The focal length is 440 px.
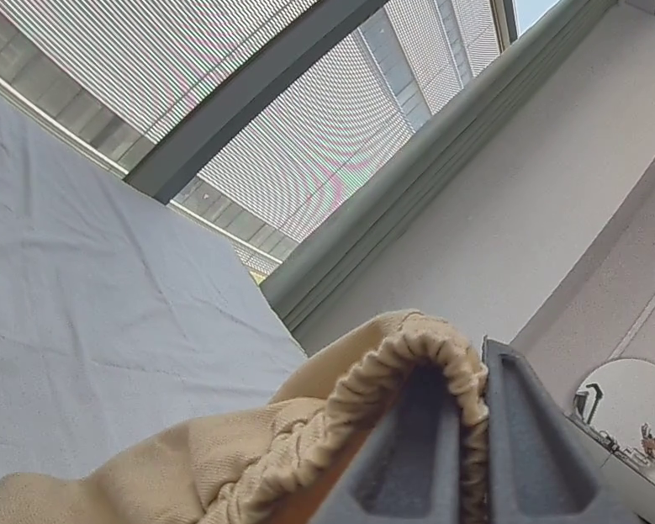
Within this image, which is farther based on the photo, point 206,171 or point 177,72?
point 206,171

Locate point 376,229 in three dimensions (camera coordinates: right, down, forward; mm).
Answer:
(222, -148, 2046)

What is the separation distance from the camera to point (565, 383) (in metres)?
2.40

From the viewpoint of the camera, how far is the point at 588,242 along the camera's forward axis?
1840 millimetres

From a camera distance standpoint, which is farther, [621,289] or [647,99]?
[621,289]

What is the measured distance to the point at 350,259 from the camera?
2079mm

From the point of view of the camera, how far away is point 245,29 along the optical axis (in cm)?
128.3

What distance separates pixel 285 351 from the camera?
1322mm

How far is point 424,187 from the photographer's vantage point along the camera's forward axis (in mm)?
2073

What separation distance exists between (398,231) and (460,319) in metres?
0.53

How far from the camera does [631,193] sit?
1.81 m

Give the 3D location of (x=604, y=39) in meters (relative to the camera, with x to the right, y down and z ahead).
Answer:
(1.652, -1.286, 2.024)

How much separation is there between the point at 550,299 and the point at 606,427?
103.4 cm

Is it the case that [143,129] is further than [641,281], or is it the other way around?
[641,281]

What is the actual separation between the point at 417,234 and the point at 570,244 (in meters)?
0.77

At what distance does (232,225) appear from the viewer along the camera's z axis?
173.7cm

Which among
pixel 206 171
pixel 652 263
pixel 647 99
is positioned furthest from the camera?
pixel 652 263

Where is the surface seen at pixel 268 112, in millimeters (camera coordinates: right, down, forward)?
(-216, -494, 1462)

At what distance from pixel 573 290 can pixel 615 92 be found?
1191mm

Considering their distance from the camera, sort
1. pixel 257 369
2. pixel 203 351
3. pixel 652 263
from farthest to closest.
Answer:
1. pixel 652 263
2. pixel 257 369
3. pixel 203 351

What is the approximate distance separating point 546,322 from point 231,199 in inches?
71.16

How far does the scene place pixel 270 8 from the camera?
127.1 centimetres

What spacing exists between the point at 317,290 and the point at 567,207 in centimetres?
126.8
